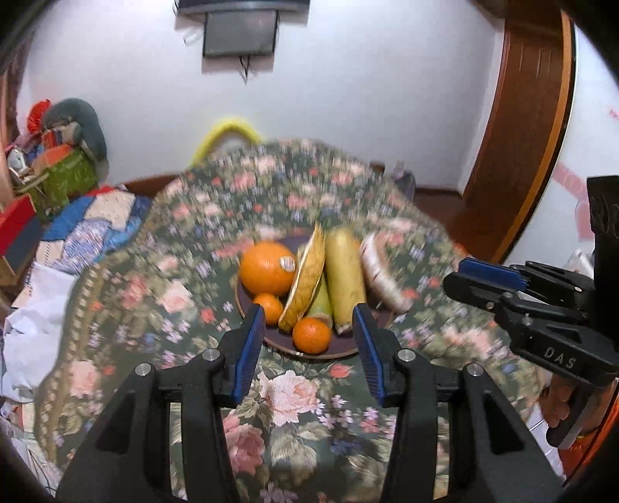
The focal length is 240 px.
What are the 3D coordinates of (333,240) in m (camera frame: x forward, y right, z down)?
(0.254, 0.025, -0.009)

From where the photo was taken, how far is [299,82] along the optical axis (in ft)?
3.827

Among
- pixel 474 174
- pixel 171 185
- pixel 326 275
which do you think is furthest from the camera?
pixel 474 174

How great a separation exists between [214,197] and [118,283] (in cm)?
30.7

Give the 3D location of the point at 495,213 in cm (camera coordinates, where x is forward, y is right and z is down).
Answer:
(161.7, 162.9, -31.7)

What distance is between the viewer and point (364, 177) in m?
0.610

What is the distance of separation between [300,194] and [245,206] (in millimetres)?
132

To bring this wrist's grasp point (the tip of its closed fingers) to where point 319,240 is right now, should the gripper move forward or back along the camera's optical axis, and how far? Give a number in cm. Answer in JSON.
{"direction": "forward", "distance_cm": 11.4}

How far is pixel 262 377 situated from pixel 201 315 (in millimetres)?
100

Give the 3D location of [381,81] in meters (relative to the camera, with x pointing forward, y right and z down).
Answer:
(1.248, 0.474, -1.120)

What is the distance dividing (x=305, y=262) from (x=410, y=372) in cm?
16.9

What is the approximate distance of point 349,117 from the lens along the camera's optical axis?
4.594 feet

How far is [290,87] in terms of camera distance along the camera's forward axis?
1179mm

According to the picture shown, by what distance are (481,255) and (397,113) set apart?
3.935 ft

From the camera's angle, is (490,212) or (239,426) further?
(490,212)

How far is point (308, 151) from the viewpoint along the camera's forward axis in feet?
2.167

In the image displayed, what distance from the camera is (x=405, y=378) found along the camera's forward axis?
6.7cm

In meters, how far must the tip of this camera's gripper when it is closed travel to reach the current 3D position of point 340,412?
0.124

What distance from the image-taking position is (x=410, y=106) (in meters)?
1.410

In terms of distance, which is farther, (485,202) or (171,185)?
(485,202)

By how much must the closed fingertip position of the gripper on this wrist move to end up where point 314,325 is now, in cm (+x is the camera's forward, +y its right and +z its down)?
(8.4, 0.4, 3.7)

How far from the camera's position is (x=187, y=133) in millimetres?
1182

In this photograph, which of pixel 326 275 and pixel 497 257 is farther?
pixel 497 257

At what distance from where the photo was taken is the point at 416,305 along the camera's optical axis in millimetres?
283

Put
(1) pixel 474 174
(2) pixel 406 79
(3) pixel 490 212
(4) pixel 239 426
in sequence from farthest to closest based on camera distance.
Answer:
1. (1) pixel 474 174
2. (3) pixel 490 212
3. (2) pixel 406 79
4. (4) pixel 239 426

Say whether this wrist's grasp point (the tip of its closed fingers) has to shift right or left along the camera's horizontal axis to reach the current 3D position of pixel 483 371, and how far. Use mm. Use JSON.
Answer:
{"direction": "right", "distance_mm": 61}

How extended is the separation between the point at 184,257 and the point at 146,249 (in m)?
0.082
